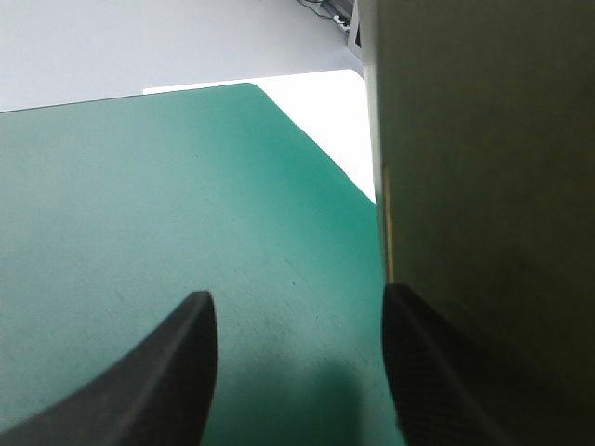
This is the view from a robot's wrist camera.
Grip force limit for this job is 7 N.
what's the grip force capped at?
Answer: 7 N
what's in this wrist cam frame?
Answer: Two dark gripper fingertips point into view over a flat green surface, with a large brownish, out-of-focus object filling the right side and a pale grey area at the top.
For the log: distance between the spot at (177,406) and the point at (138,203) in cm? Answer in a sentence.
Answer: The spot at (177,406) and the point at (138,203) sit about 48.2 cm from each other.
i need the depth for the spot at (173,275)
Use cm. Answer in a sentence.
Answer: From where the picture was taken, the spot at (173,275) is about 49.0 cm away.
For this image, determine the depth of the point at (138,203). Use cm. Answer in a sentence.
Answer: The camera is separated from the point at (138,203) by 54.0 cm.
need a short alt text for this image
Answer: Dark gripper fingers over a green surface beside a blurry brown object.
Taking depth into account, what's the distance between the spot at (225,140) and the spot at (59,203) in cm? Answer in a sentence.
Answer: Between the spot at (225,140) and the spot at (59,203), the distance is 21.5 cm.
